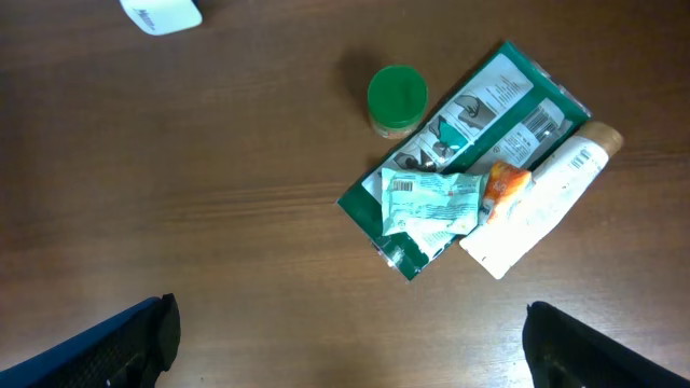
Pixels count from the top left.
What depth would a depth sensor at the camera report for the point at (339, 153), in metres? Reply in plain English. 0.471 meters or so.
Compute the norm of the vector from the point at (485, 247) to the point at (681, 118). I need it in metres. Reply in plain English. Close to 0.292 meters.
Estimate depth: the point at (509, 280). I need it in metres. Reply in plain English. Close to 0.437 meters.
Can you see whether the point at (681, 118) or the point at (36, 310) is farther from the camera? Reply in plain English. The point at (36, 310), it's more distant.
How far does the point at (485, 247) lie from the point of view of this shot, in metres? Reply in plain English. 0.422 meters.
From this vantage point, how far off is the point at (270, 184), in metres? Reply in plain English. The camera is 0.478 meters from the point at (270, 184).
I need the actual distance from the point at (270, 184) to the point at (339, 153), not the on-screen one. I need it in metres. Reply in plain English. It comes to 0.103 meters.
